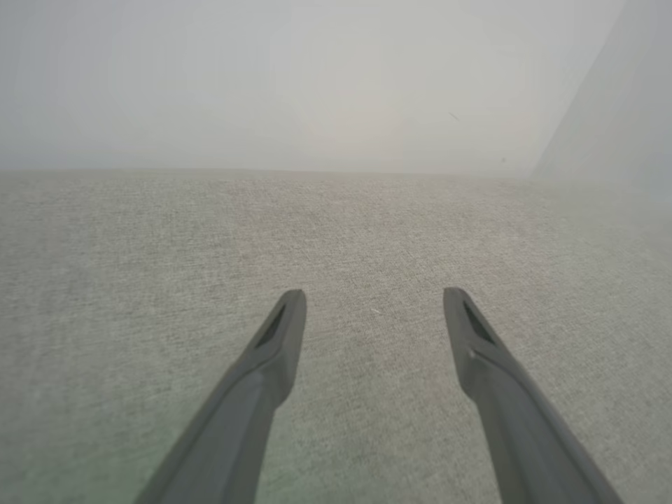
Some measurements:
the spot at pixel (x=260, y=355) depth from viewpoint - 8.1 cm
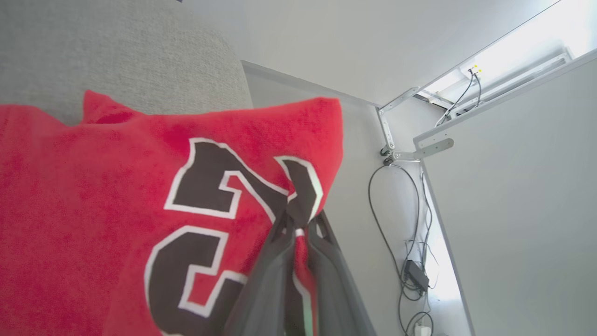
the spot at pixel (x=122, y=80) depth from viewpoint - 21.7 cm
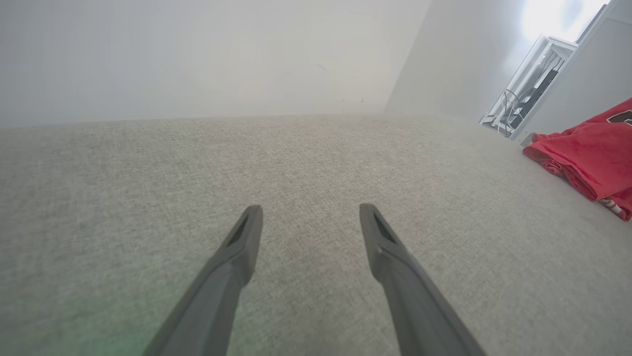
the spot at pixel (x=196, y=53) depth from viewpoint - 32.8 cm
